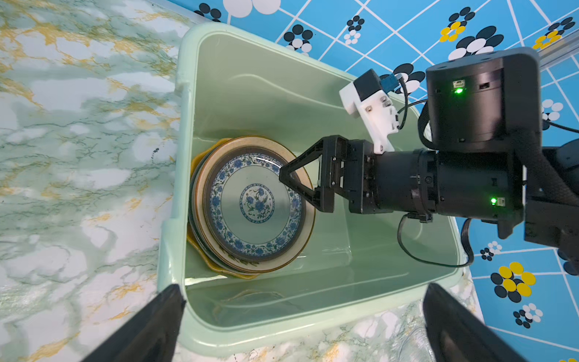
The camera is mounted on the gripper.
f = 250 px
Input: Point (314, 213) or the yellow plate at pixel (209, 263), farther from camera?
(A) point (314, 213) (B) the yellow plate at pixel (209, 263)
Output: (A) point (314, 213)
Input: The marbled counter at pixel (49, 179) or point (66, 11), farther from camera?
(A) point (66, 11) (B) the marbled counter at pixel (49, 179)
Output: (A) point (66, 11)
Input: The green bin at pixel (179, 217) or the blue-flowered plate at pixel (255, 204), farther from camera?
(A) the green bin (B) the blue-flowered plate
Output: (B) the blue-flowered plate
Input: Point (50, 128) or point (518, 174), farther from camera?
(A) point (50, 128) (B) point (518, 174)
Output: (A) point (50, 128)
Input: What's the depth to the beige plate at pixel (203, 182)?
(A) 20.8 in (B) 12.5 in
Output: (B) 12.5 in
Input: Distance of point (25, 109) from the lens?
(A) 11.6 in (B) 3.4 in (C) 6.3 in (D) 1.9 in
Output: (A) 11.6 in
